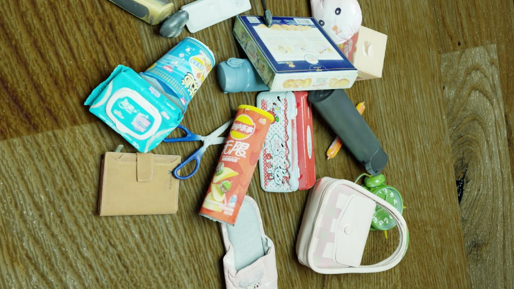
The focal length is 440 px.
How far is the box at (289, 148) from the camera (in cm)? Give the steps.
Edges: (284, 91), (288, 192)
Physical size across the view: about 20.4 cm
Size in pixels = sqrt((288 - 284)^2 + (192 - 91)^2) = 101 px
Distance = focal length * physical size / size in pixels = 440 * 20.4 / 101 = 88.9 cm
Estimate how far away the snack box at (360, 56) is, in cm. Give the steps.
Edges: (361, 25), (361, 80)
Physical size across the view: about 11.8 cm
Size in pixels = 80 - 25 = 55 px
Distance = focal length * physical size / size in pixels = 440 * 11.8 / 55 = 94.4 cm
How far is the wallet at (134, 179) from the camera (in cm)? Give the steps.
Edges: (99, 183), (179, 183)
Physical size across the view: about 13.7 cm
Size in pixels = 179 - 99 = 80 px
Distance = focal length * physical size / size in pixels = 440 * 13.7 / 80 = 75.3 cm
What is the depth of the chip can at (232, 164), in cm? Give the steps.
Edges: (259, 108), (217, 221)
Physical size across the view: about 22.2 cm
Size in pixels = sqrt((259 - 217)^2 + (221 - 108)^2) = 121 px
Distance = focal length * physical size / size in pixels = 440 * 22.2 / 121 = 80.7 cm
